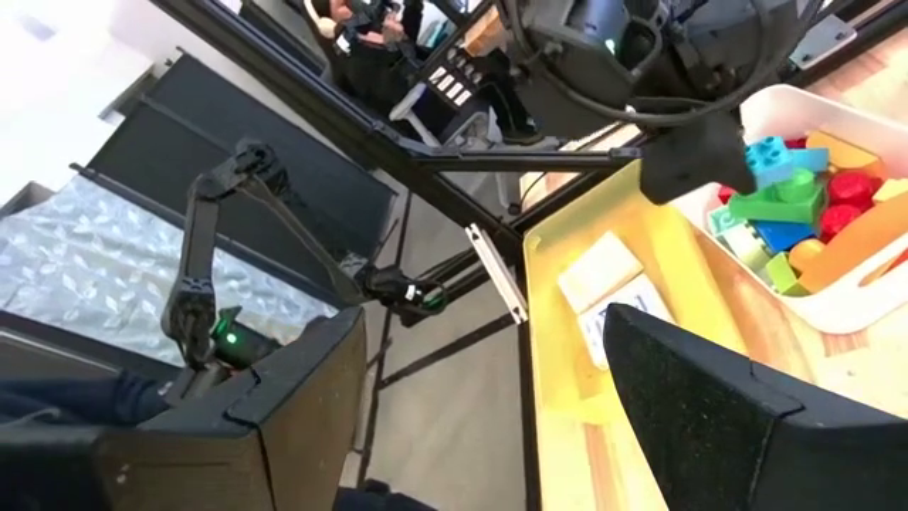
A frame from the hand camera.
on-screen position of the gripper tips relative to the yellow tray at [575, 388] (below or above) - above
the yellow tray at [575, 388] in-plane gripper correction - 122 mm to the right, 256 mm down
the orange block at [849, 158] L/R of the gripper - right
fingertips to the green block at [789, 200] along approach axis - 274 mm
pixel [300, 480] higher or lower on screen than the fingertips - lower
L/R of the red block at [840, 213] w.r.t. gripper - right
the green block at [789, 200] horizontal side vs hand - right
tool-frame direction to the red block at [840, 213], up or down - down
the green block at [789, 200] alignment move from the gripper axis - 269 mm to the right, 38 mm down
